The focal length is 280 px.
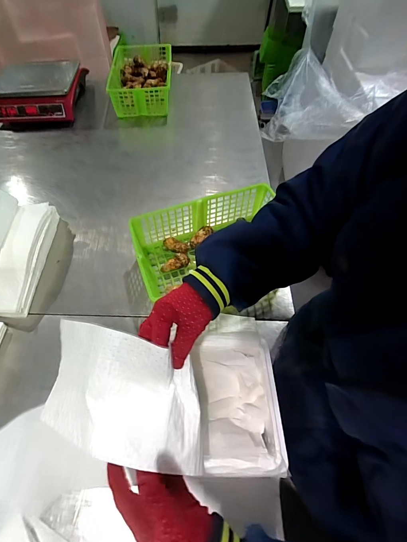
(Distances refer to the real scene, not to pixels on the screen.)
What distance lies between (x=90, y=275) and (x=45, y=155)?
0.481 metres

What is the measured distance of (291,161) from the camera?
120.2 cm

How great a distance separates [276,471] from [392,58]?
1435 mm

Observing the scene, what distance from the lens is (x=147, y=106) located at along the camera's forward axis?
92.1 cm

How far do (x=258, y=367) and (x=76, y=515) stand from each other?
37.0cm

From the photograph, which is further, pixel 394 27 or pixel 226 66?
pixel 226 66

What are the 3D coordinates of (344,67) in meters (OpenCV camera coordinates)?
(0.604, -0.899, 1.288)

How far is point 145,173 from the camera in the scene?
822 mm

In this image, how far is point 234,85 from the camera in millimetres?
1011

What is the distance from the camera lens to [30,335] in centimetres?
57.7

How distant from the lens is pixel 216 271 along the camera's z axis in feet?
1.180

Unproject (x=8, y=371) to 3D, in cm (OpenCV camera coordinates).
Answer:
(-39.6, 20.1, 53.8)

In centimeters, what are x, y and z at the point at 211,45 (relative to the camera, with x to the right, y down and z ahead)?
(4.9, -178.4, 219.4)

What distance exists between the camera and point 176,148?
883mm

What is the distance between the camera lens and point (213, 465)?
38.2 cm

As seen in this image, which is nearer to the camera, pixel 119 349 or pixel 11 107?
pixel 119 349

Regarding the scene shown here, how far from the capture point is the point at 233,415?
0.441 metres

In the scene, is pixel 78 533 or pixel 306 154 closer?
pixel 78 533

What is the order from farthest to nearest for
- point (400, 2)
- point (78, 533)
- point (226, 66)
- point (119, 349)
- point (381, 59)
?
point (226, 66), point (381, 59), point (400, 2), point (78, 533), point (119, 349)

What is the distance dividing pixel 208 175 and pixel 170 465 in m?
0.717

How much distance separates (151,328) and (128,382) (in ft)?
0.253

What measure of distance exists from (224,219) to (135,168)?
1.089 ft

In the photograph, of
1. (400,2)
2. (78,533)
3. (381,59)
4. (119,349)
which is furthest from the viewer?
(381,59)
